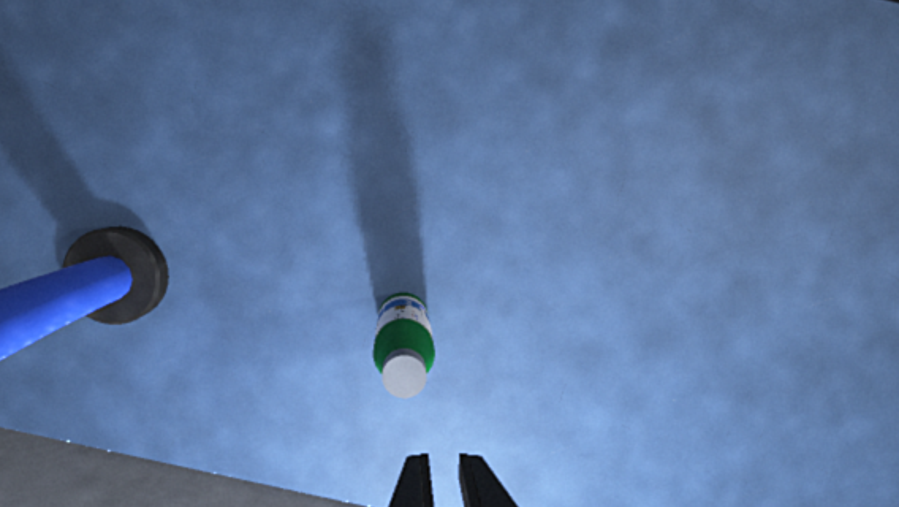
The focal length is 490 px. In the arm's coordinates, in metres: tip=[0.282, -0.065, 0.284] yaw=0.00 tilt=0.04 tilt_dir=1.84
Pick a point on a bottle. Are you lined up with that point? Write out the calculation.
Bottle: pixel (404, 344)
Spot straight below the gripper: (410, 241)
Offset right in the image ≈ -0.008 m
Offset up in the image ≈ -0.057 m
Image right, in the arm's axes = (cos(yaw), sin(yaw)) = (cos(0.00), sin(0.00)) = (1.000, 0.000)
Image up, in the arm's axes = (-sin(yaw), cos(yaw)) = (0.000, 1.000)
Move = offset right × image right + offset up × image up = -0.008 × (1.000, 0.000) + (-0.057) × (0.000, 1.000) = (-0.008, -0.057) m
Target = tip + move = (0.282, -0.065) + (-0.008, -0.057) = (0.274, -0.122) m
Distance to move = √((-0.008)² + (-0.057)²) = 0.058 m
Lined up (within 0.02 m)? 0.058 ≥ 0.02, so no
